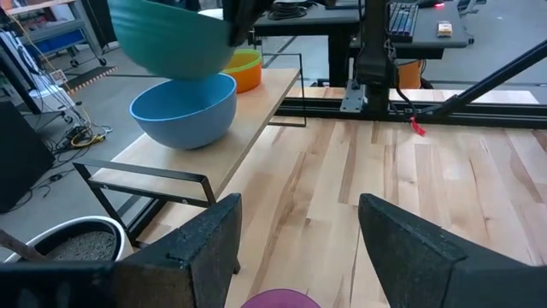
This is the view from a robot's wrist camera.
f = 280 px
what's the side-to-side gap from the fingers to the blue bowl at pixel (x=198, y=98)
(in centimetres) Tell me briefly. Approximately 13.9cm to the left.
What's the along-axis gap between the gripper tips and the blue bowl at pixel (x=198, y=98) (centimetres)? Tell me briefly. 36.5cm forward.
